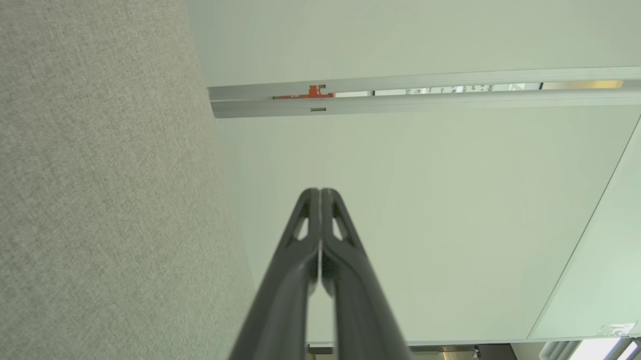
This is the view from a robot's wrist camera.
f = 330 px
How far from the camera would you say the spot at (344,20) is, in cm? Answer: About 63.1 cm.
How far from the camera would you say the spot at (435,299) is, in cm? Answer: About 109.4 cm.
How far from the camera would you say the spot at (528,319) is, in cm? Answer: About 114.4 cm.
